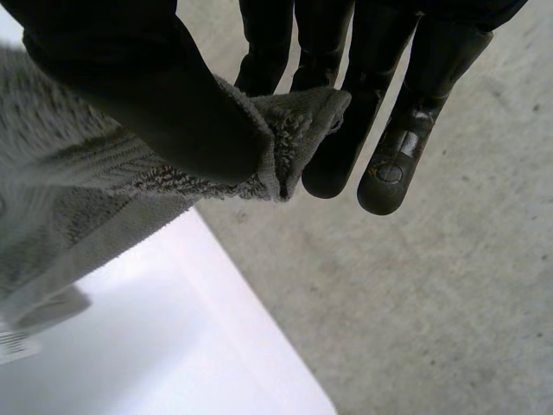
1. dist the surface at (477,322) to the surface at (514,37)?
0.483 m
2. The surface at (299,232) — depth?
0.664 m
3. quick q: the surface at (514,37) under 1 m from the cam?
yes
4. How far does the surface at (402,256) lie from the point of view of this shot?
0.619 m
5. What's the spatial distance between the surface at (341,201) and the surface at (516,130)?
0.309 m
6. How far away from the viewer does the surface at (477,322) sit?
0.596 m
